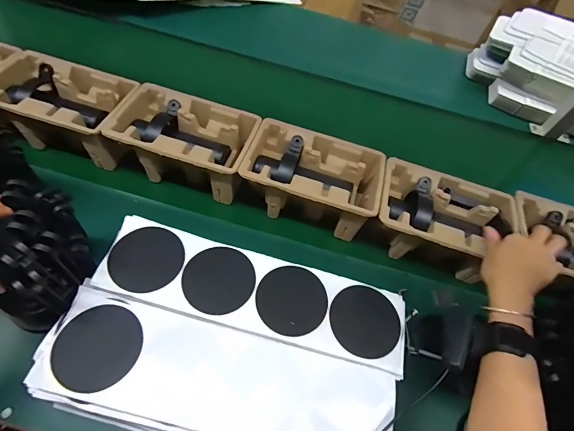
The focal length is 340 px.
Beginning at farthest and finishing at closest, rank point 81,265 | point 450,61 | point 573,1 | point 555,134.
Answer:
point 573,1 > point 450,61 > point 555,134 > point 81,265

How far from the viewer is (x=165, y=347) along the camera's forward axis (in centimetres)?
40.2

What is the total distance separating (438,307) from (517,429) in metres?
0.23

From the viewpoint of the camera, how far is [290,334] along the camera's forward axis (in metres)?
0.42

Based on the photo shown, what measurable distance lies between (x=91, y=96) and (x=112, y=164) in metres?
0.13

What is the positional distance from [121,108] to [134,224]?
8.73 inches

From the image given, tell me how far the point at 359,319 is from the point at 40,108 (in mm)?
593

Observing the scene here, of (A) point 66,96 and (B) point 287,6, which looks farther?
(B) point 287,6

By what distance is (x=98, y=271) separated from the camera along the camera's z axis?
0.43 metres

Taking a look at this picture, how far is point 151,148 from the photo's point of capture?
0.53 metres

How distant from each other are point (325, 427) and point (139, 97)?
57.7cm

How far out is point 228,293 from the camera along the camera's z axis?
44.2cm

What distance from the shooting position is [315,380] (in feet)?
1.35

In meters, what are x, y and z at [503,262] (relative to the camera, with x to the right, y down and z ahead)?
(0.283, 0.061, 0.441)

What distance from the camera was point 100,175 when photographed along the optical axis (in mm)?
621

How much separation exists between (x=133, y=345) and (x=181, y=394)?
0.261 ft

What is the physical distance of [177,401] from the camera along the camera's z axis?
38.8 cm

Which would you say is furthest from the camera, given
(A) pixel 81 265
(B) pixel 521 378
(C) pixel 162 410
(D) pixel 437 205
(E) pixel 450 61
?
(E) pixel 450 61

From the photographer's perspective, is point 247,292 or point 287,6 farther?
point 287,6

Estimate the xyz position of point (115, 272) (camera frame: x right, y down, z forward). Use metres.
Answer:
(-0.221, 0.073, 0.433)

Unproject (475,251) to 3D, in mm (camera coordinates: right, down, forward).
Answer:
(282, 54, 505)

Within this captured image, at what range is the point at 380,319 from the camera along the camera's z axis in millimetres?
453

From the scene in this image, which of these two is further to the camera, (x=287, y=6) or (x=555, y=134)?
(x=287, y=6)
